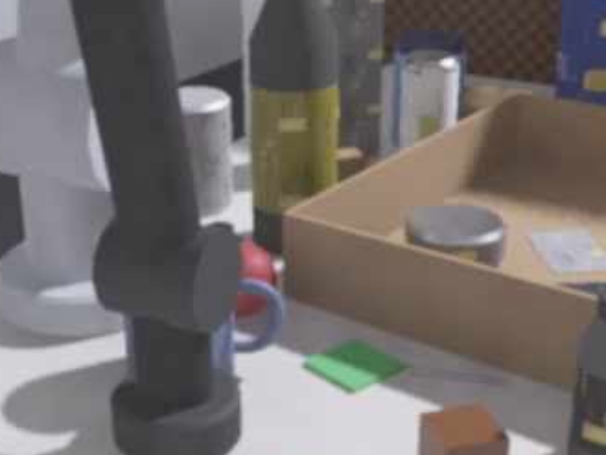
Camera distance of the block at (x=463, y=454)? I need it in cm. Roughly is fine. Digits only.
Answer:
68
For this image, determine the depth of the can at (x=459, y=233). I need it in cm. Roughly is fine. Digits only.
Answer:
97
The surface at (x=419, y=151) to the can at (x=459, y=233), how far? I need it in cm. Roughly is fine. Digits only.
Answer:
12
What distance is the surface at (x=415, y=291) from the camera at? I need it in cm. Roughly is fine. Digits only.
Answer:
86
